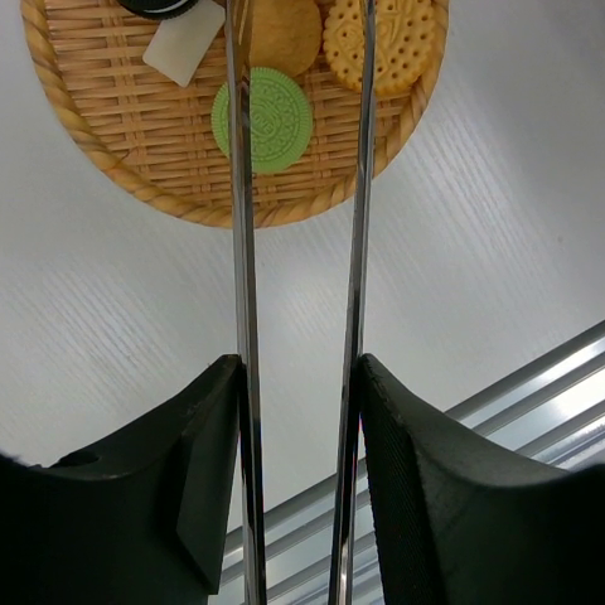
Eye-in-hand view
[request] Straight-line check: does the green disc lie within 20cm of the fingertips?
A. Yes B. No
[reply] A
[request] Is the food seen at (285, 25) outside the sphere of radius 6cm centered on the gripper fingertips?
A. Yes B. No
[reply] A
